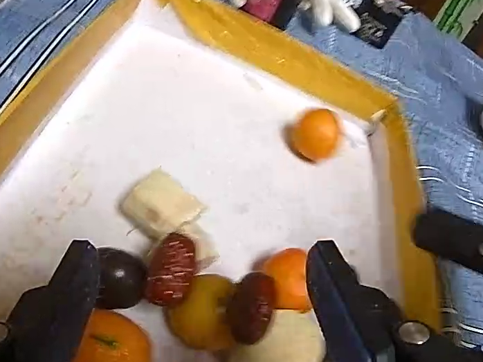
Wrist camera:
If x increases rightward in the image, is the image x of the small orange @ 315,135 minus the image x of the red date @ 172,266 negative or positive?
A. positive
B. negative
A.
Turn this picture through a half turn: is the small orange @ 315,135 then on the right or left of it?
A. left
B. right
A.
Reading the photo as a north-up map, which of the red date or the small orange @ 315,135 would you reach first when walking in from its northern edge?
A. the small orange
B. the red date
A.
Dragging both straight at the camera, does the red date reach it before the small orange @ 315,135?
A. yes
B. no
A.
To focus on the red date instead of the small orange @ 315,135, should a photographer set the lens farther or nearer?
A. nearer
B. farther
A.
